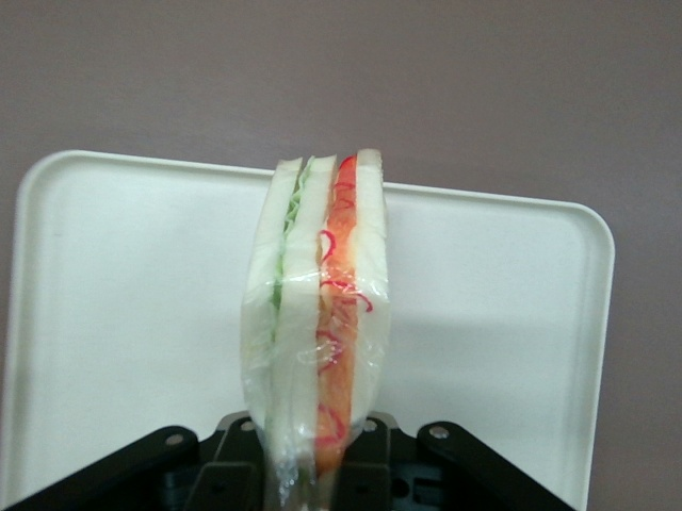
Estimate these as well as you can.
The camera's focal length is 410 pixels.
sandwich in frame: yes
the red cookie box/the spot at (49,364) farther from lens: can't see any red cookie box
